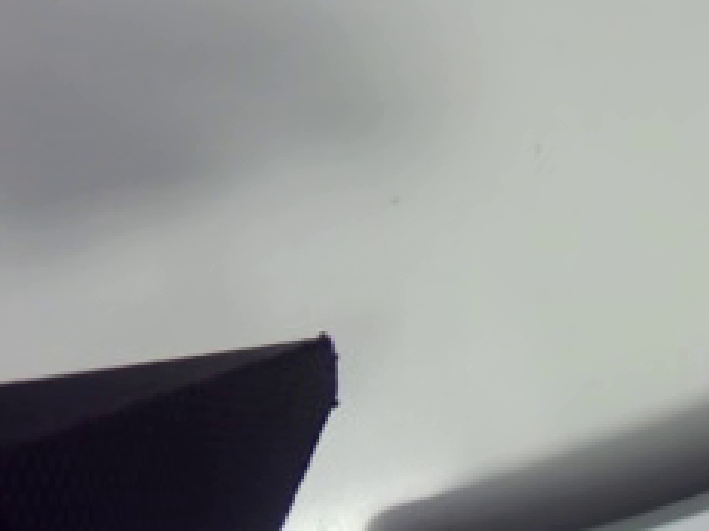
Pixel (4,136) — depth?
The camera is 18.9 centimeters from pixel (4,136).
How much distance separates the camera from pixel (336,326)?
It's about 20.8 centimeters away.
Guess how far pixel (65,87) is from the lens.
19.3 centimeters from the camera.
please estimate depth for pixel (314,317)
It's 20.7 centimeters away.
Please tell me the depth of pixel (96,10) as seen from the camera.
The depth is 19.4 centimeters.
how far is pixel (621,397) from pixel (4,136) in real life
approx 21.7 centimeters
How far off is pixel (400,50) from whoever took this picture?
I'd say 21.4 centimeters.
